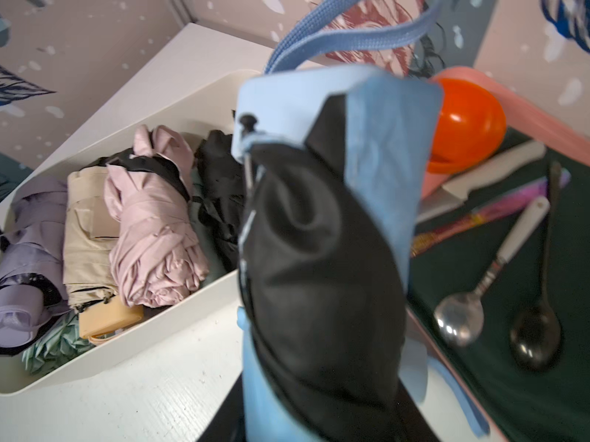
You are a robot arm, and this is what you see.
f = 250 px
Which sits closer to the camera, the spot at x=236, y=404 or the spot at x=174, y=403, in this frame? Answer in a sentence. The spot at x=236, y=404 is nearer the lens.
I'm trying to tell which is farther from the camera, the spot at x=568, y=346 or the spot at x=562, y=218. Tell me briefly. The spot at x=562, y=218, I'd say.
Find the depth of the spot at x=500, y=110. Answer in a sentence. The camera is 9.5 in from the spot at x=500, y=110.
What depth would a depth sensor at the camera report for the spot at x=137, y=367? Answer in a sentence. It's roughly 11.8 in from the lens.
